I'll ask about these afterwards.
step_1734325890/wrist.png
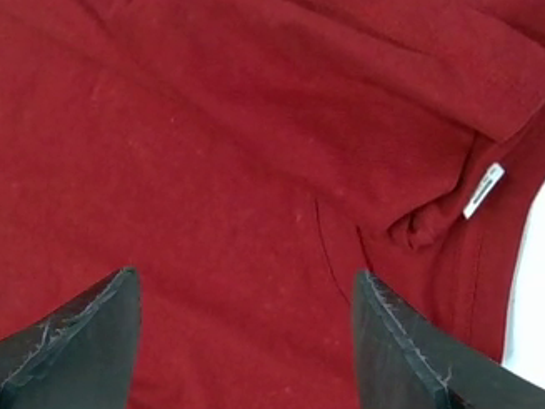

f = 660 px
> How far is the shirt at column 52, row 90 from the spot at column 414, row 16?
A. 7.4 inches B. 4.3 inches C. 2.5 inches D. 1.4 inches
A
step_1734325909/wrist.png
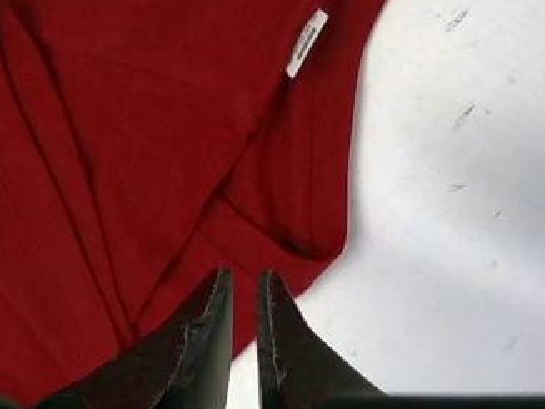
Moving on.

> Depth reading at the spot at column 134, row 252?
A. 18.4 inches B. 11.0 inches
B
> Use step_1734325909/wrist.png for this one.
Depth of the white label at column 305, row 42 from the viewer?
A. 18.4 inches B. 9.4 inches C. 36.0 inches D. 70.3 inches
B
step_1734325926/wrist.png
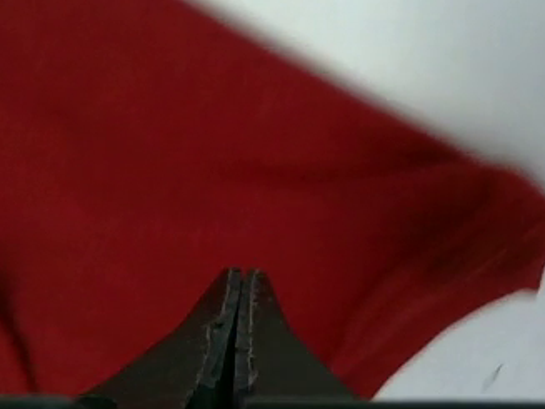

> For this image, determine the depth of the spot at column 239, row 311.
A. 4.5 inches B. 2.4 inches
A
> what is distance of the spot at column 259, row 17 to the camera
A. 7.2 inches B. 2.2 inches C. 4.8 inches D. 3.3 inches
A
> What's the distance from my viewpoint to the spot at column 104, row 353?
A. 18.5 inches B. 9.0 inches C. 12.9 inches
B
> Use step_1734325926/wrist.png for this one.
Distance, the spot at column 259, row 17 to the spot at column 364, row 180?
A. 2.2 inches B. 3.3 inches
A
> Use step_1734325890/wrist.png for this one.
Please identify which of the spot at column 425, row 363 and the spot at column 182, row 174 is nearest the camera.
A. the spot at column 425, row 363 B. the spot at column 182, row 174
A
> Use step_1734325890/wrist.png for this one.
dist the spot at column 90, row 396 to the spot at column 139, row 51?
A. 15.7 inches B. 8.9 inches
B
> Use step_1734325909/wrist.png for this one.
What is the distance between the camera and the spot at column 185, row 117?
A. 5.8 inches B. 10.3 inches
B
